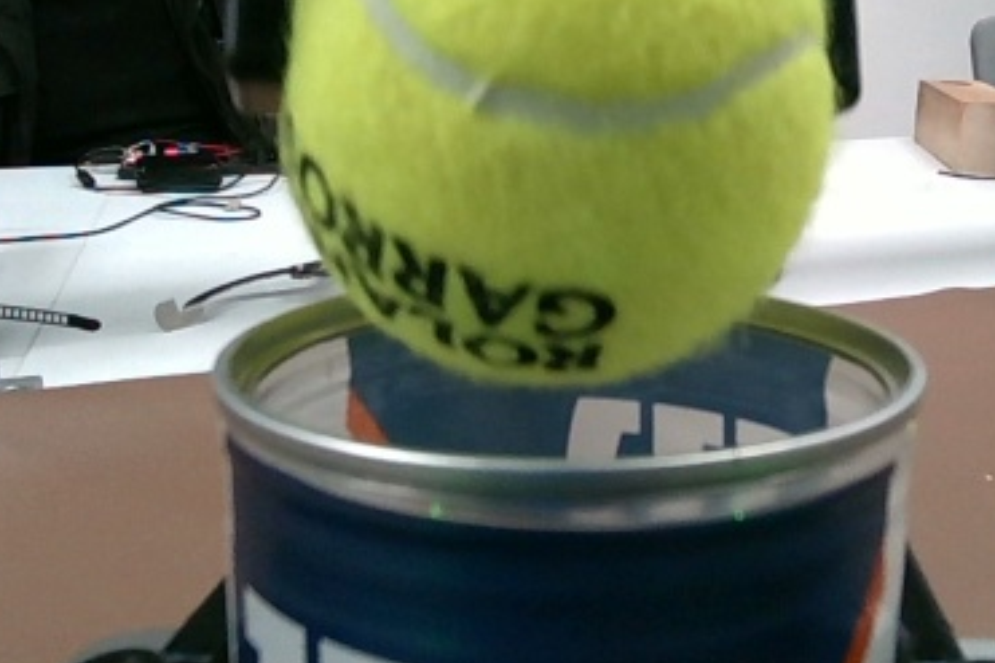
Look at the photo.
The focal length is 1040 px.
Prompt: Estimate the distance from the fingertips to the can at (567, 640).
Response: Approx. 7.9 centimetres.

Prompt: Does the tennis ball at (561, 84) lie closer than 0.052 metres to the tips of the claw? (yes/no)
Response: No.

